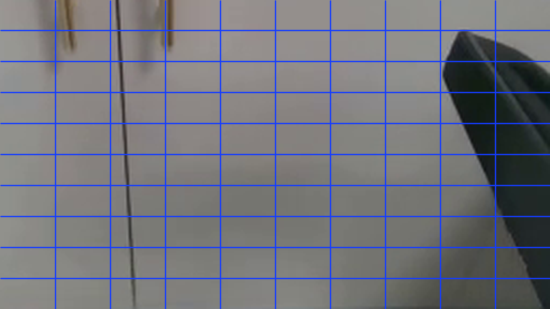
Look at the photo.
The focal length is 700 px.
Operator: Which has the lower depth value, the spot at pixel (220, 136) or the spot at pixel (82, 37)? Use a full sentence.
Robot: The nearer to the camera, of the spot at pixel (220, 136) and the spot at pixel (82, 37), is the spot at pixel (82, 37).
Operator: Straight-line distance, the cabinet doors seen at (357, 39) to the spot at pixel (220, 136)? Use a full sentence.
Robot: The 3D distance between the cabinet doors seen at (357, 39) and the spot at pixel (220, 136) comes to 15.6 centimeters.
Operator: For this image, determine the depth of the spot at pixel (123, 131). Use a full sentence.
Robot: The depth of the spot at pixel (123, 131) is 64.1 centimeters.
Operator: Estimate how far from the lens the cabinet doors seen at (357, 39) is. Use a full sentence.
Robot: The cabinet doors seen at (357, 39) lies at roughly 61.1 centimeters from the camera.
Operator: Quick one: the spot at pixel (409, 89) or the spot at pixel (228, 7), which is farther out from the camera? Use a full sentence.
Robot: Depth comparison of the spot at pixel (228, 7) and the spot at pixel (409, 89): the farther is the spot at pixel (409, 89).
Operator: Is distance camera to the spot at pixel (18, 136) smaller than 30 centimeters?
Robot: no
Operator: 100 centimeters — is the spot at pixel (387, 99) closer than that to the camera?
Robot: yes
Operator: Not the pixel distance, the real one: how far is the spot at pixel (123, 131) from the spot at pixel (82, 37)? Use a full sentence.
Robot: The spot at pixel (123, 131) and the spot at pixel (82, 37) sit about 11.7 centimeters from each other.
